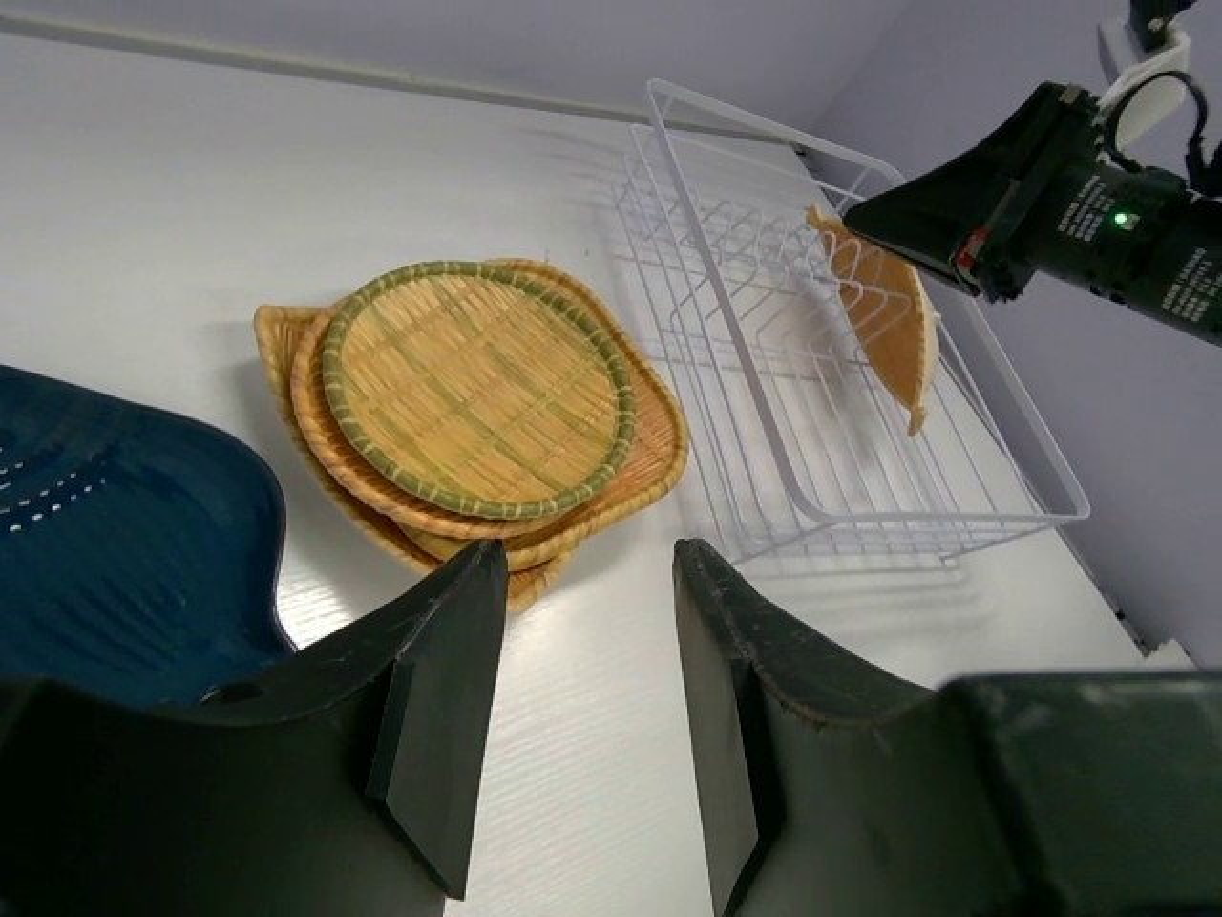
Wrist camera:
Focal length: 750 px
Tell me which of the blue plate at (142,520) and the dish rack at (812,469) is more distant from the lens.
the dish rack

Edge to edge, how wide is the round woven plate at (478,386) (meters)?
0.175 meters

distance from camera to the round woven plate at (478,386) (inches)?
17.0 inches

